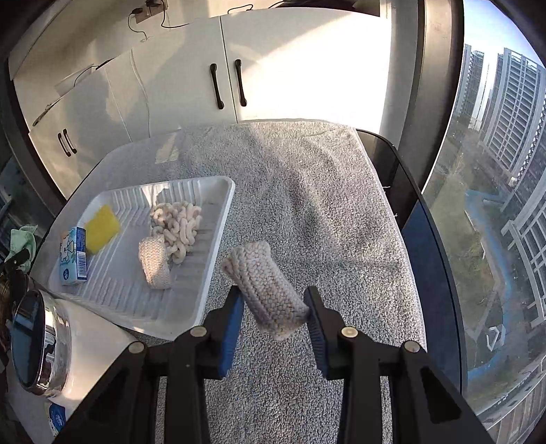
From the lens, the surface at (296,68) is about 41.1 centimeters away.
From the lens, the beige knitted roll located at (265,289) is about 10.1 centimeters away.
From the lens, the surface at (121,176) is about 37.0 centimeters away.
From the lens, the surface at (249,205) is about 26.6 centimeters away.
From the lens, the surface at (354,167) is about 30.7 centimeters away.
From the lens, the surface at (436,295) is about 17.0 centimeters away.
